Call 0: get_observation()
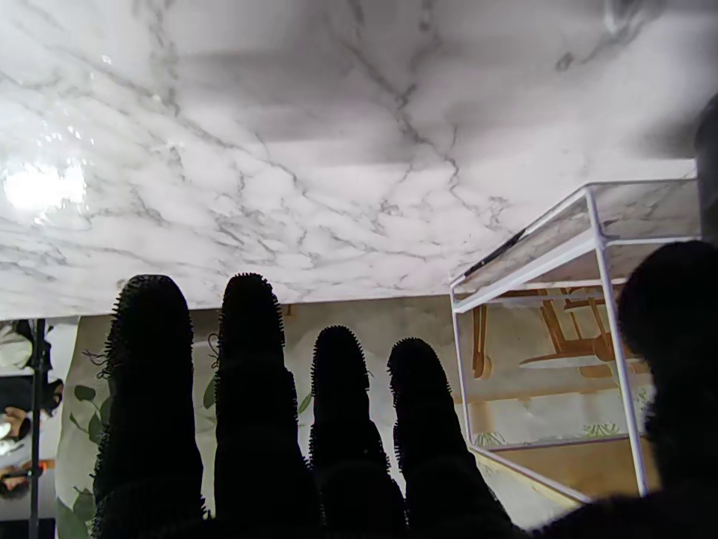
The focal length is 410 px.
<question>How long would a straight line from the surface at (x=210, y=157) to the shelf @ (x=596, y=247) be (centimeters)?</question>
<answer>~19.5cm</answer>
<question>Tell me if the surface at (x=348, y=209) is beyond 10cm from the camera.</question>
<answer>yes</answer>
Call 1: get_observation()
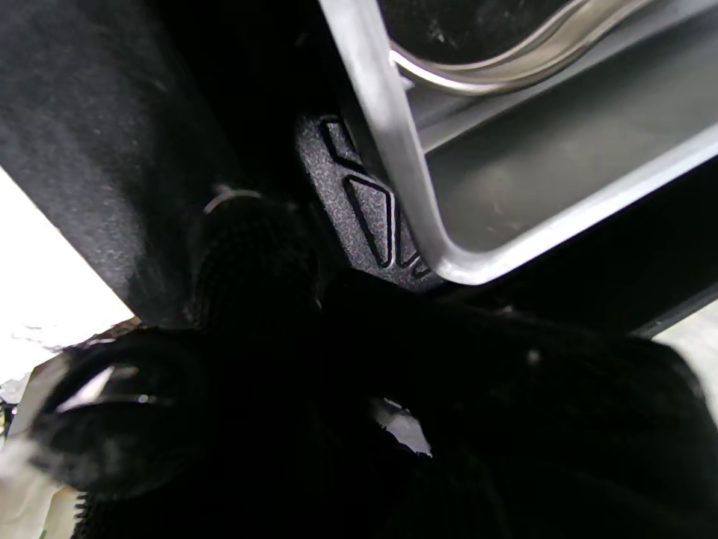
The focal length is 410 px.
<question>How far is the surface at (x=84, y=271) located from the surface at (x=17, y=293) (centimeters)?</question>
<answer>~5.5cm</answer>
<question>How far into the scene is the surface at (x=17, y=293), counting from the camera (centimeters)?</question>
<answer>~35.8cm</answer>
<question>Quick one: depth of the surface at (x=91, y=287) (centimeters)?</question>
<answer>~39.3cm</answer>
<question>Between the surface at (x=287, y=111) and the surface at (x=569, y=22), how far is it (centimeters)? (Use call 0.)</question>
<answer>~9.0cm</answer>
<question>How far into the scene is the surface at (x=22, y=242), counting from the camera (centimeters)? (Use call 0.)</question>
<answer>~24.5cm</answer>
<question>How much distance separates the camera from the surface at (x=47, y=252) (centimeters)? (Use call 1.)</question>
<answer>~34.6cm</answer>
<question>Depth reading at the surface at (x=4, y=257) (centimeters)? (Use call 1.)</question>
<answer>~33.1cm</answer>
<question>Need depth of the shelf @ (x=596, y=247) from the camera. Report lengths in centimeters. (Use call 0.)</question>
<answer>~21.5cm</answer>
